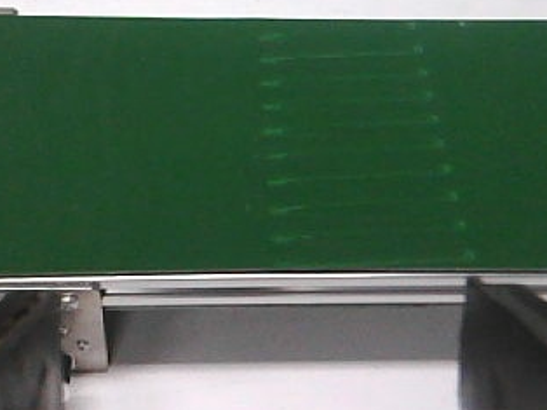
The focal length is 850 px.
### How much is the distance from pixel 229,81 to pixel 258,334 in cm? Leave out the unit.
11.7

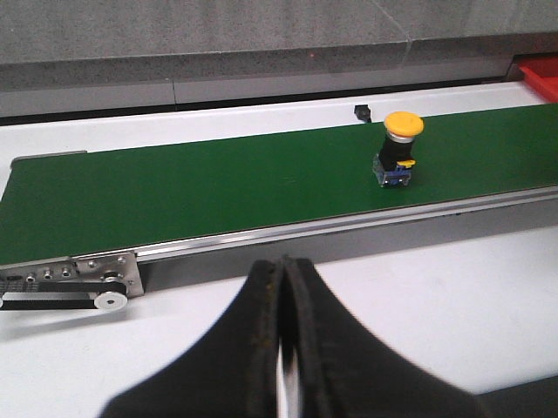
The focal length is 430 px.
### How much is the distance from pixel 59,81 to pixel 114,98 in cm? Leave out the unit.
7.5

